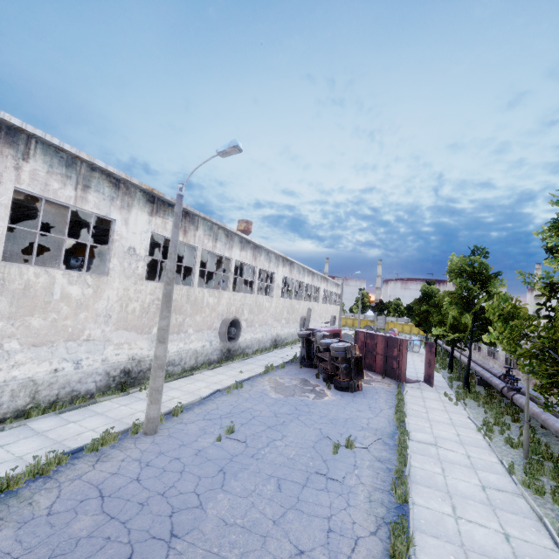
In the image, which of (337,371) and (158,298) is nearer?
(158,298)

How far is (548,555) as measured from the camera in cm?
607

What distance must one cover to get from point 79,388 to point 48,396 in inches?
43.7

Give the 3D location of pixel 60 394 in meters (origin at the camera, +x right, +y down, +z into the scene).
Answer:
(-8.70, 4.57, 11.12)

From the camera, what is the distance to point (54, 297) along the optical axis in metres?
10.8

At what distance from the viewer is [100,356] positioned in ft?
41.0

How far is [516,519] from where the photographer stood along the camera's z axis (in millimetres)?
7129

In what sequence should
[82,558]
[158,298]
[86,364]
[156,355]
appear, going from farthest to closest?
[158,298], [86,364], [156,355], [82,558]

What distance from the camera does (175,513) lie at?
6305mm

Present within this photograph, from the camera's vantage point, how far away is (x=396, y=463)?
926cm

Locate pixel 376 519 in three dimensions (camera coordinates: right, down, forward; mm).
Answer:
(2308, 5733, 6684)

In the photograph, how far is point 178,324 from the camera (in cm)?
1684

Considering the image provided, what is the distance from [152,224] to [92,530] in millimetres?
12411

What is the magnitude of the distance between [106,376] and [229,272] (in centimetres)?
1102

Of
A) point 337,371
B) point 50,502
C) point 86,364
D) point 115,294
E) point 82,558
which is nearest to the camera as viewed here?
point 82,558

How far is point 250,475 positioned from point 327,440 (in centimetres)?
365

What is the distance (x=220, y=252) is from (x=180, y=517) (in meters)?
16.0

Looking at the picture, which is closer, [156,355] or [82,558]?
[82,558]

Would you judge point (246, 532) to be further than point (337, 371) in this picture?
No

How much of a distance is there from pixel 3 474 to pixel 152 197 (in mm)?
11941

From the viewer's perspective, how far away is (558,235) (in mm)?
6836

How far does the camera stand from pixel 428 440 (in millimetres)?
11047

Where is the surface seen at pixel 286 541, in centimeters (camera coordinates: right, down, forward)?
(14, 546, 581)
